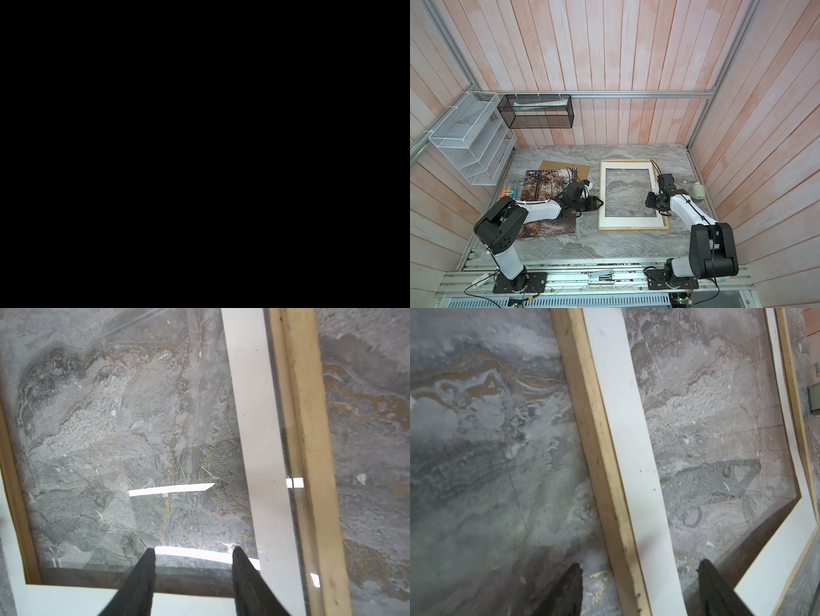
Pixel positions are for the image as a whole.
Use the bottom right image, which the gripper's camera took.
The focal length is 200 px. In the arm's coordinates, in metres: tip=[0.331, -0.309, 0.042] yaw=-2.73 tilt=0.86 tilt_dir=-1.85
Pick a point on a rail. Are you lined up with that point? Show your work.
Rail: pixel (594, 426)
Where the gripper would land if lowered vertically: (627, 567)
Gap right in the image ~ -0.021 m
Gap up in the image ~ 0.064 m
Image right, in the arm's axes = (cos(yaw), sin(yaw)) = (cos(-2.73), sin(-2.73)) = (-0.916, -0.400)
Image up, in the arm's axes = (-sin(yaw), cos(yaw)) = (0.400, -0.916)
Move = gap right * image right + gap up * image up = -0.021 * (-0.916, -0.400) + 0.064 * (0.400, -0.916) = (0.045, -0.050) m
New position = tip + move = (0.331, -0.309) + (0.045, -0.050) = (0.376, -0.359) m
Length of the move = sqrt(0.045**2 + (-0.050)**2) = 0.067 m
Lined up (within 0.02 m)? 0.067 >= 0.02, so no
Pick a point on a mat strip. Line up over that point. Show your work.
Mat strip: pixel (626, 394)
Where the gripper would land if lowered vertically: (627, 567)
Gap right in the image ~ -0.002 m
Gap up in the image ~ 0.085 m
Image right, in the arm's axes = (cos(yaw), sin(yaw)) = (cos(-2.73), sin(-2.73)) = (-0.916, -0.400)
Image up, in the arm's axes = (-sin(yaw), cos(yaw)) = (0.400, -0.916)
Move = gap right * image right + gap up * image up = -0.002 * (-0.916, -0.400) + 0.085 * (0.400, -0.916) = (0.036, -0.077) m
New position = tip + move = (0.331, -0.309) + (0.036, -0.077) = (0.367, -0.386) m
Length of the move = sqrt(0.036**2 + (-0.077)**2) = 0.085 m
Already lined up (within 0.02 m)? 0.085 >= 0.02, so no
